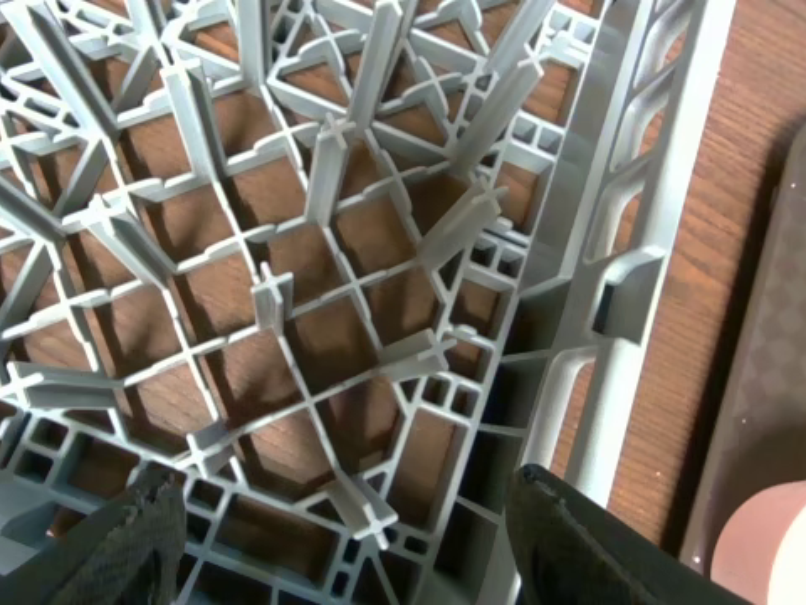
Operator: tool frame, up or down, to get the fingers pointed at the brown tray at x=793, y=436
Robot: down
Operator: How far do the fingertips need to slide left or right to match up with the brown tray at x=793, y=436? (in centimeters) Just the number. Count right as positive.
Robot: 22.3
